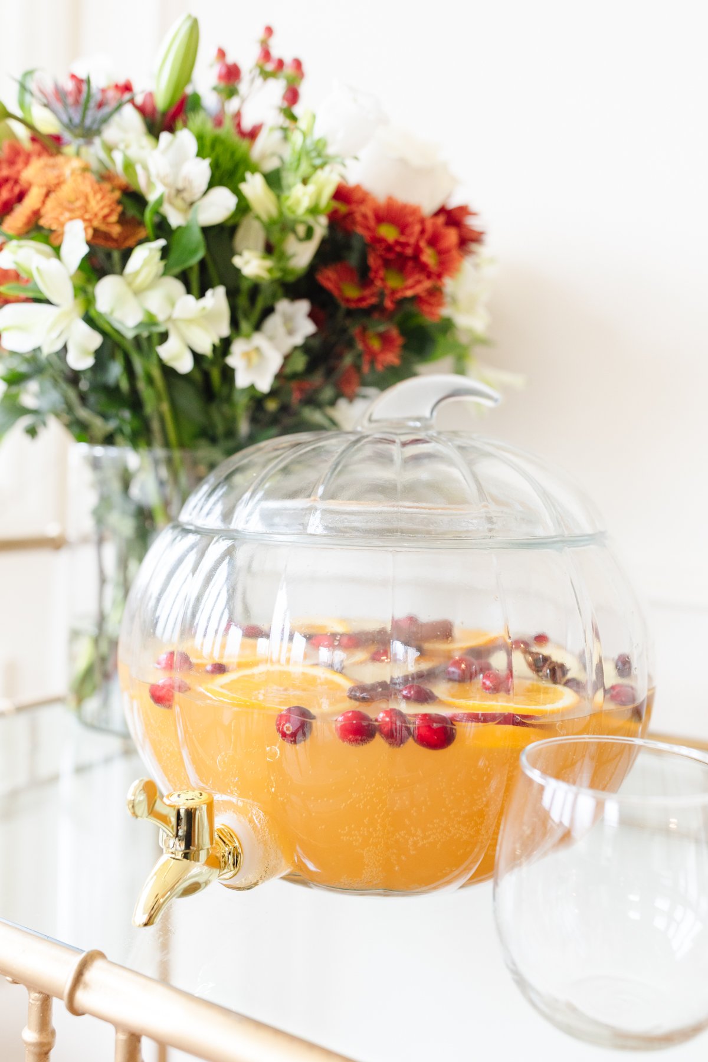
The glass vase closer than the glass pumpkin drink dispenser?
Answer:
No
Distance, the pumpkin-shaped glass lid located at column 394, row 483 to the surface at column 392, row 92?
Answer:
Approx. 494 mm
Which has the larger depth value, the pumpkin-shaped glass lid or the surface at column 392, row 92?
Answer:
The surface at column 392, row 92
Which of these two is further from the camera: the surface at column 564, row 335, the gold spigot?
Answer:
The surface at column 564, row 335
